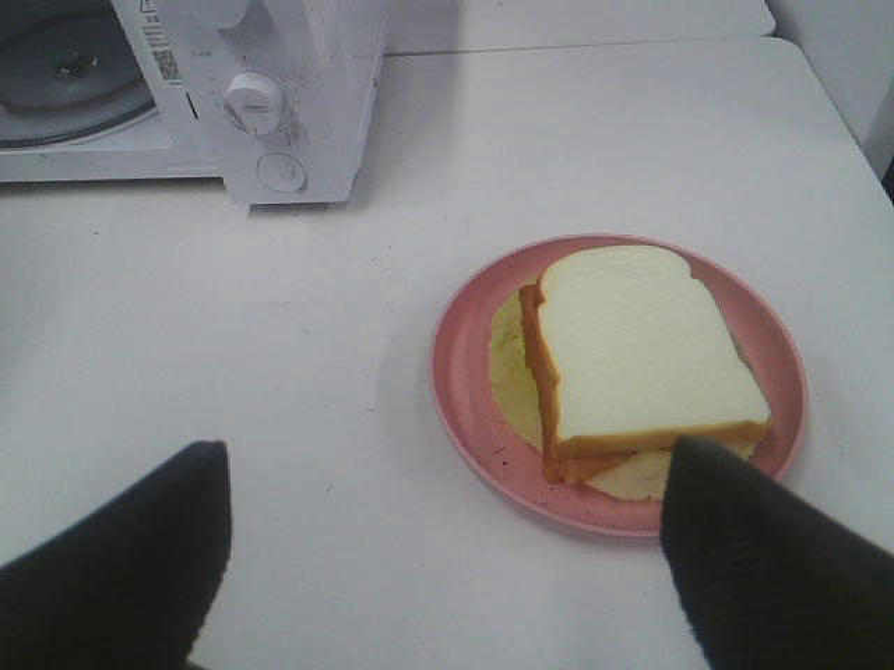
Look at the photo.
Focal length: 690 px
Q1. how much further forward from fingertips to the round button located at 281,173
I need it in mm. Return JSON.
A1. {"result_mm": 414}

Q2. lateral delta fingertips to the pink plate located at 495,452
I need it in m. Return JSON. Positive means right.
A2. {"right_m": 0.03}

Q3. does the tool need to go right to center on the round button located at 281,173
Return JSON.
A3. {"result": false}

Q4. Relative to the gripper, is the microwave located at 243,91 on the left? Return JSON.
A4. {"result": true}

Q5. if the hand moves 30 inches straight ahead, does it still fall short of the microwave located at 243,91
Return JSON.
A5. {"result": false}

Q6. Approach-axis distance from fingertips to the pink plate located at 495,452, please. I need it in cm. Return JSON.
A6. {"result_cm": 24}

